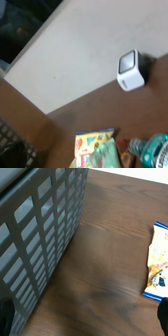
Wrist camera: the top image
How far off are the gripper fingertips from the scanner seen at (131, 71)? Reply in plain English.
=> It measures 43.7 centimeters.
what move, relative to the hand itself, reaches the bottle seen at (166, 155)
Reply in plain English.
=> The bottle seen at (166, 155) is 9.2 centimeters right, 12.6 centimeters down and 11.8 centimeters forward.
